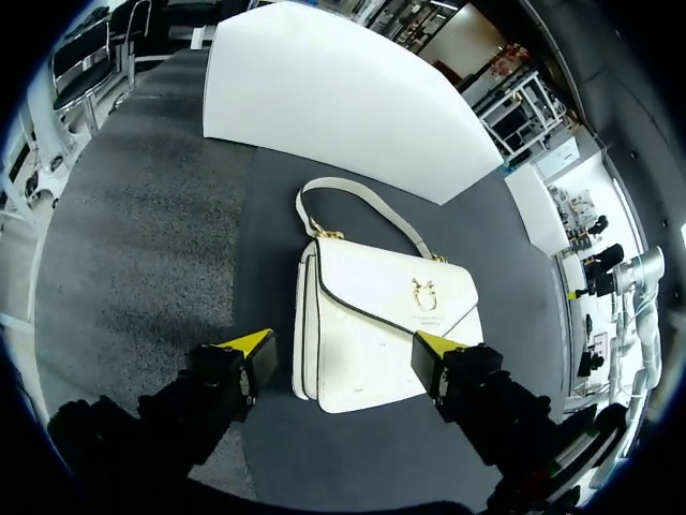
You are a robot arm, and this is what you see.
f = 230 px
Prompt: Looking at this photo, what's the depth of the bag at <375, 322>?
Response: 14.8 cm

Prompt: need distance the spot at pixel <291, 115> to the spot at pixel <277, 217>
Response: 10.8 cm

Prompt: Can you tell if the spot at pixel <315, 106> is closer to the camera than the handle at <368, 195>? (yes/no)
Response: yes

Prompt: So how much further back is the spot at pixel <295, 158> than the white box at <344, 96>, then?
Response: 8.6 cm

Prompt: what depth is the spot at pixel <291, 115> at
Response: 19.4 cm

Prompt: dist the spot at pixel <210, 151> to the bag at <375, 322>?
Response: 25.4 cm

